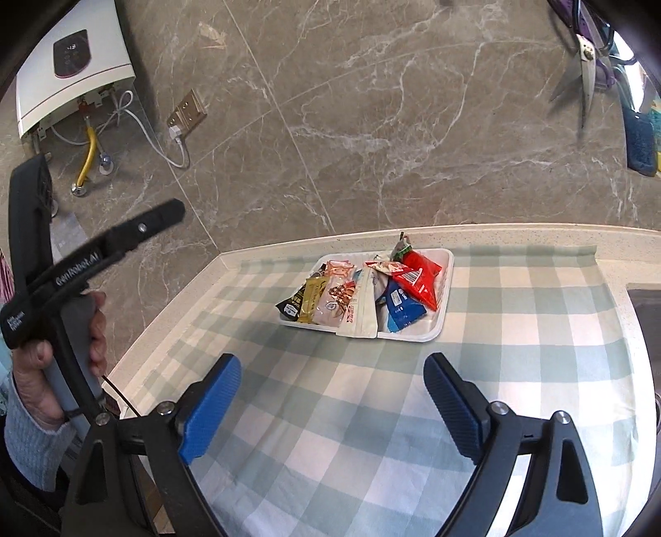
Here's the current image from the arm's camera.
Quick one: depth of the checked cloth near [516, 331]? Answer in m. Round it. 0.26
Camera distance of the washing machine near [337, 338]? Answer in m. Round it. Can't see any washing machine
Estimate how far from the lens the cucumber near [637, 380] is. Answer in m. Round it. Not in this picture
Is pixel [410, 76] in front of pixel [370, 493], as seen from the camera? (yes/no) No
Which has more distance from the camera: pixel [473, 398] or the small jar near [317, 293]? No small jar in view
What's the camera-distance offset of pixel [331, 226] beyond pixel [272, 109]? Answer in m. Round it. 0.14
